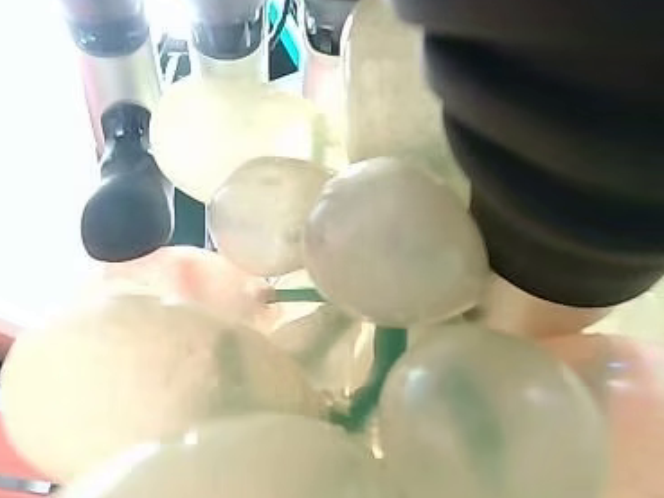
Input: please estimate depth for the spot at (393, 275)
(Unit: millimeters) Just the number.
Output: 71
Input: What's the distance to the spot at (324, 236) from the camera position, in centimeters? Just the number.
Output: 7.6
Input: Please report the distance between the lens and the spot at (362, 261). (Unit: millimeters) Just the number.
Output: 73
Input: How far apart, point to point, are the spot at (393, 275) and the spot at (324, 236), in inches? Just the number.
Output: 0.4
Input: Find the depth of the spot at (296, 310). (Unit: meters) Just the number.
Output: 0.094
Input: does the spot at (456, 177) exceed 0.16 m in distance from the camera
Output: no
